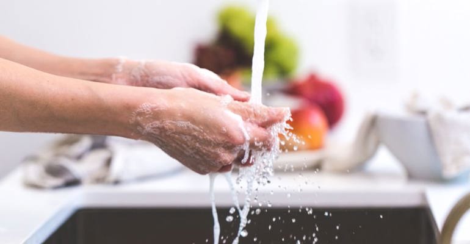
How far is the crumpled cloth at pixel (95, 161) from me, looking through this camera?
212 cm
